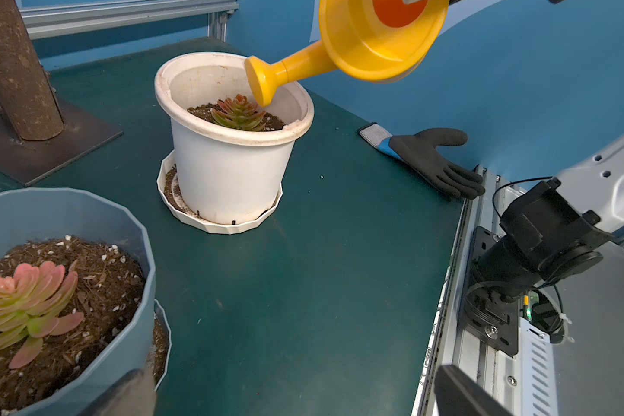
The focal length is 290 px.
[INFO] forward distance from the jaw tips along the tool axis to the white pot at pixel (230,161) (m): 0.210
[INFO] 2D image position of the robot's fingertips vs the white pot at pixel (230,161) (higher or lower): lower
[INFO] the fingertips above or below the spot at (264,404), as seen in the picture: above
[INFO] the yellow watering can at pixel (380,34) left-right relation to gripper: right
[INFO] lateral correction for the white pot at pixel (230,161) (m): 0.064 left
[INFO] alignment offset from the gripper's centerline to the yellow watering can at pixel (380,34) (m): 0.064 right / 0.098 up
